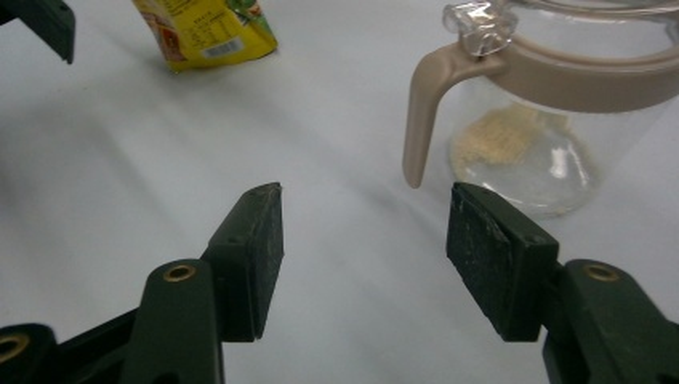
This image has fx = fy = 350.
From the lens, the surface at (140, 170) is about two hundred forty-three millimetres away.
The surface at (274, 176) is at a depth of two hundred twenty-two millimetres.
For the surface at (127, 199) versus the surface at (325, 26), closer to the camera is the surface at (127, 199).
